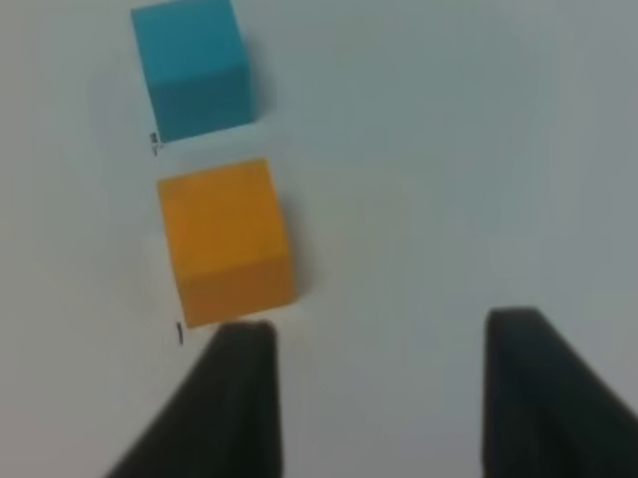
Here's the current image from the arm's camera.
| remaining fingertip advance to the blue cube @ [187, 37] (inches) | 12.0 |
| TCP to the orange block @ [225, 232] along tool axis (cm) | 22.5 |
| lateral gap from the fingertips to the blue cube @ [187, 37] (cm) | 5.3 left |
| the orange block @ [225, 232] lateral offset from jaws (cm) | 3.4 left |
